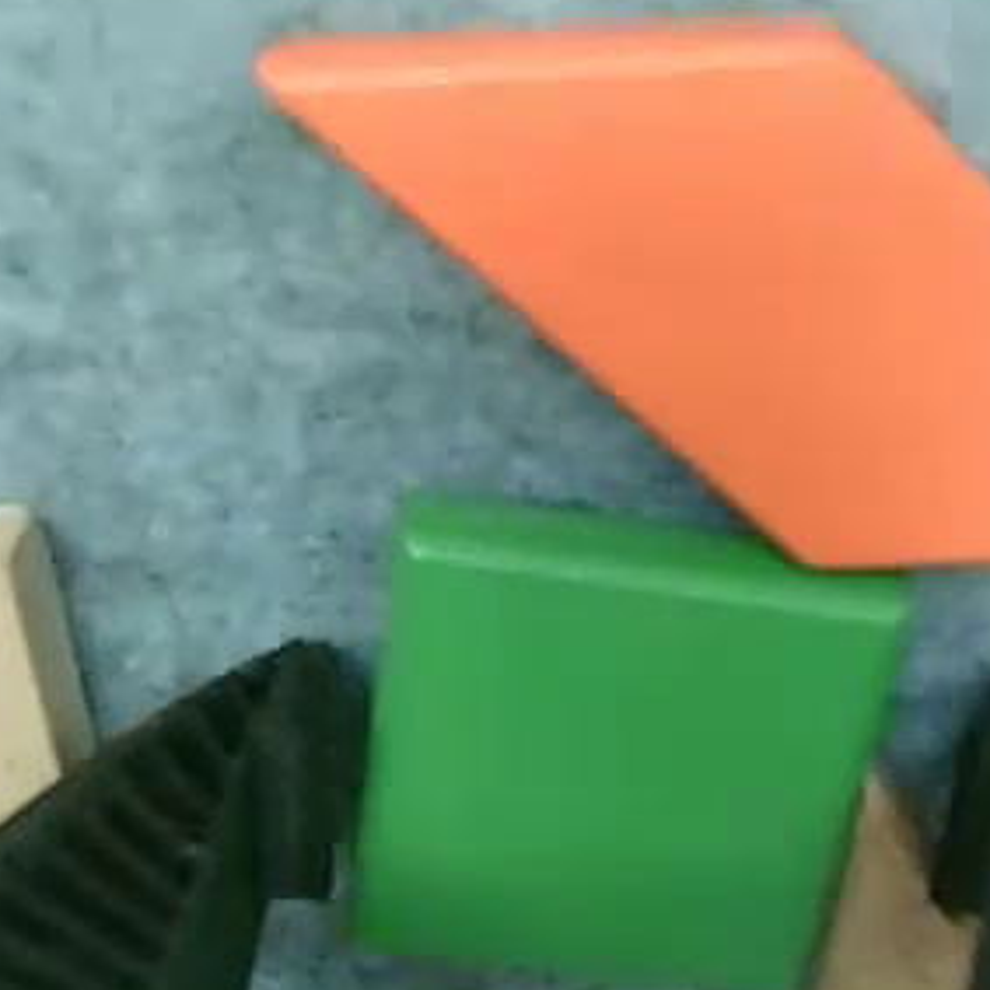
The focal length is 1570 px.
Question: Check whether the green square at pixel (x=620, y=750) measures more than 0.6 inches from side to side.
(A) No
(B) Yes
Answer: (B) Yes

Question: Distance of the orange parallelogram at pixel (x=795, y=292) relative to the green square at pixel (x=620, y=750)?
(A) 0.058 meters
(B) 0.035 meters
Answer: (B) 0.035 meters

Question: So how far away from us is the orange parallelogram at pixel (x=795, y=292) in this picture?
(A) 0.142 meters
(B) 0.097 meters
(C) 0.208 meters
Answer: (B) 0.097 meters

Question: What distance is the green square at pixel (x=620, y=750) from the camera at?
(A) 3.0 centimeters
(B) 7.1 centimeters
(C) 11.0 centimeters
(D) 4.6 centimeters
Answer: (C) 11.0 centimeters

